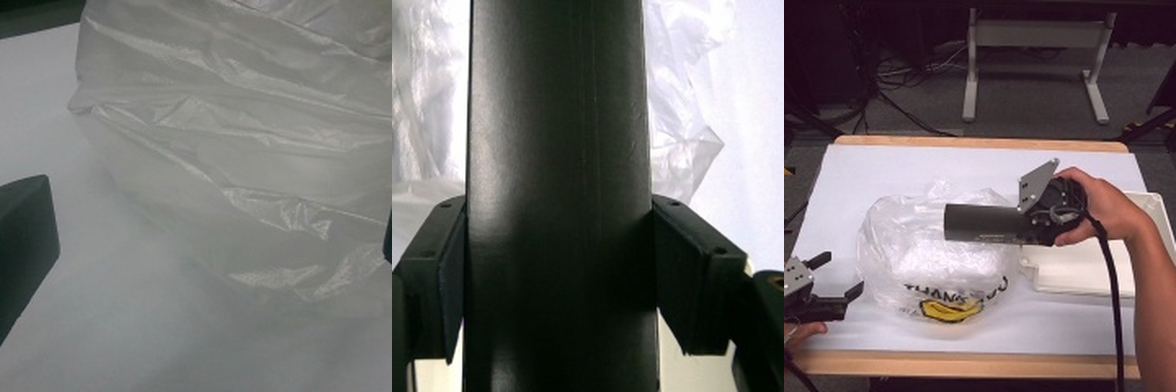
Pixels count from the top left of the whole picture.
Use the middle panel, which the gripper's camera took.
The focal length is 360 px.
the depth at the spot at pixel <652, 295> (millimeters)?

About 91 millimeters from the camera.

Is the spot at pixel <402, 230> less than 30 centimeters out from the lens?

Yes.

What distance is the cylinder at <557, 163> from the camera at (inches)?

I'd say 3.5 inches.

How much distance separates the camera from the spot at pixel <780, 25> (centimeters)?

Depth: 38.9 centimeters.

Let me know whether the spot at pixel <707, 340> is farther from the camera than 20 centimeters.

No.

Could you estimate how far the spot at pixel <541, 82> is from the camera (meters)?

Its depth is about 0.092 meters.

